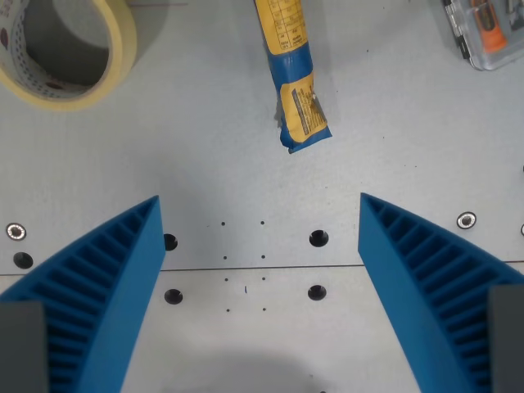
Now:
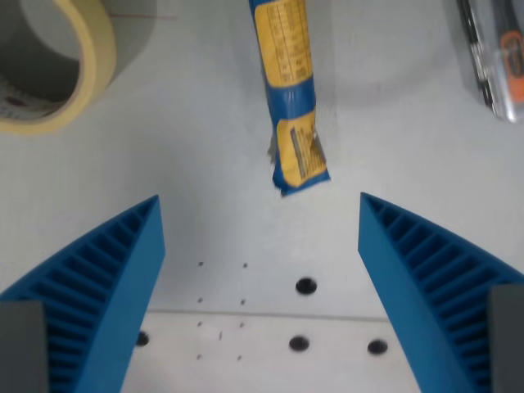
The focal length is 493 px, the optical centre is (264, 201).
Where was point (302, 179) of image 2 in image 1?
[306, 135]
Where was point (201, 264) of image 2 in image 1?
[222, 223]
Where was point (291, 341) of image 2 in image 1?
[309, 291]
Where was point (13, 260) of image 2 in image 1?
[59, 232]
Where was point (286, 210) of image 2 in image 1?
[294, 165]
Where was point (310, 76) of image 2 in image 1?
[306, 43]
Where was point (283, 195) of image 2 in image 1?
[291, 152]
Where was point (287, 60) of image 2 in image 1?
[284, 29]
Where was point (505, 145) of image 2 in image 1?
[486, 93]
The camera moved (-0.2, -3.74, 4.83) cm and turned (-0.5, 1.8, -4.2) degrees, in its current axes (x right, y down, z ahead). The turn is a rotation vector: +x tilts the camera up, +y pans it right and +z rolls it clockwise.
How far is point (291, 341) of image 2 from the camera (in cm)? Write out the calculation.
Match in image 1: (309, 291)
Lens distortion: small
Without the rotation = (309, 291) rotated by (0.5, -1.8, 4.2) degrees = (287, 289)
Parallax in y = 289 - 341 = -52 px
Pixels from centre = 289 - 201 = 88 px
Depth = (focal length · move down - pixels from centre · move ahead) / parallax = (493 · (-3.74) - 88 · 4.83) / (-52) = (-1843.82 - 425.04) / (-52) = -2268.86 / (-52) = 43.6 cm
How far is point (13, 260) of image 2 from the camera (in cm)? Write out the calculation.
Match in image 1: (59, 232)
Lens distortion: small
Without the rotation = (59, 232) rotated by (0.5, -1.8, 4.2) degrees = (39, 212)
Parallax in y = 212 - 260 = -48 px
Pixels from centre = 212 - 201 = 11 px
Depth = (focal length · move down - pixels from centre · move ahead) / parallax = (493 · (-3.74) - 11 · 4.83) / (-48) = (-1843.82 - 53.13) / (-48) = -1896.95 / (-48) = 39.5 cm
